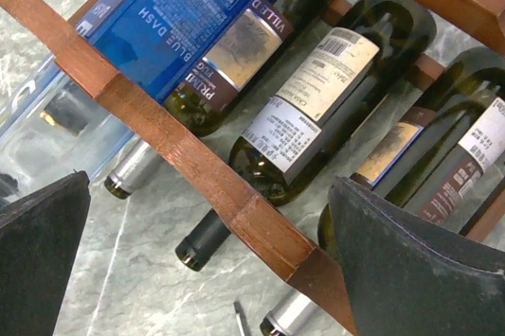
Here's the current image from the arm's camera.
- Swinging the camera left or right: which one points it more at the dark wooden wine rack at column 476, row 8?
A) left
B) right
- B
- If the dark wooden wine rack at column 476, row 8 gets towed away from the middle of the image, which side goes last, left or right?
A) right
B) left
- B
